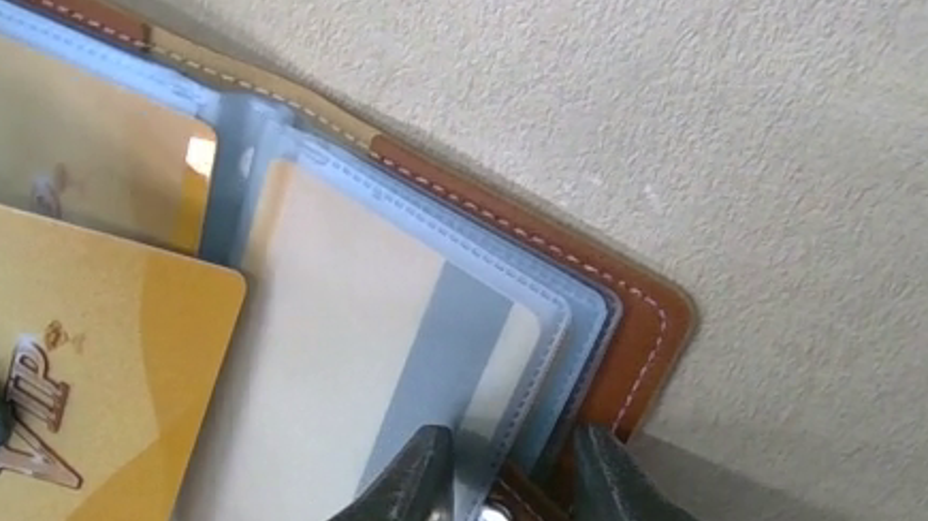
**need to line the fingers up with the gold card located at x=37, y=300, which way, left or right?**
left

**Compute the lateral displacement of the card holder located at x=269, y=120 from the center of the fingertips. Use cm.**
3.9cm to the left

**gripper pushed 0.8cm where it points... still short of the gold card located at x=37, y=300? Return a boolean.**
true

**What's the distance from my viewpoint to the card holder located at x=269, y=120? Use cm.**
15.0cm

